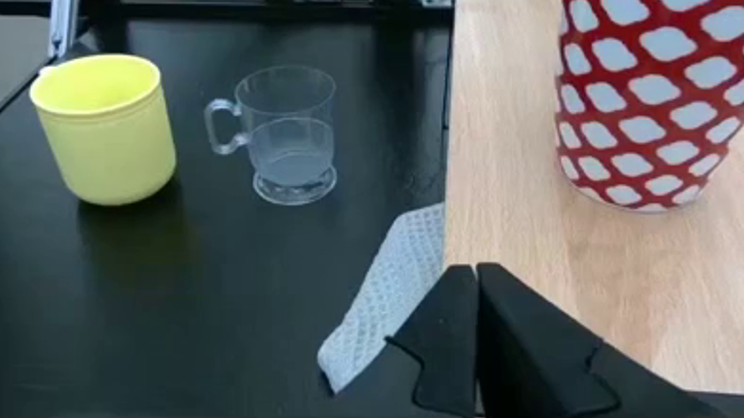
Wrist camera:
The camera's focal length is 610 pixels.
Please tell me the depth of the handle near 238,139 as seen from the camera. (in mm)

467 mm

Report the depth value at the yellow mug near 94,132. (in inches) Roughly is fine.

16 in

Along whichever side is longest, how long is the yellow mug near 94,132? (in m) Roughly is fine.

0.11 m

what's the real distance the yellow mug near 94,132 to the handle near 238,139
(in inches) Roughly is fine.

4 in

